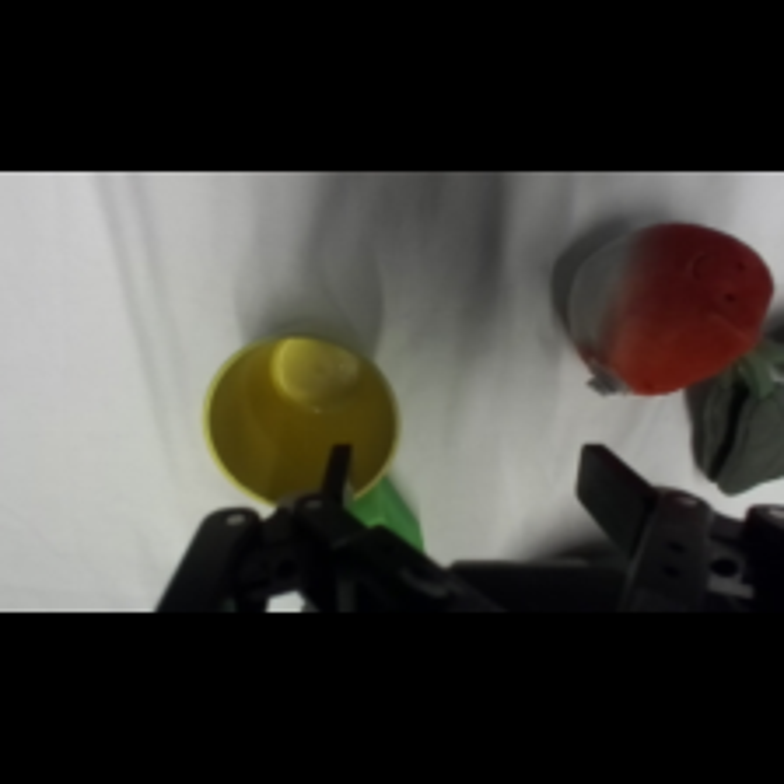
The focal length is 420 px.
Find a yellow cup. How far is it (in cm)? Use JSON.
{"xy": [274, 411], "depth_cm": 23.4}
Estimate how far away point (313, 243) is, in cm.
22.1
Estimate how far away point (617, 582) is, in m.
0.087
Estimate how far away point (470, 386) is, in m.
0.252
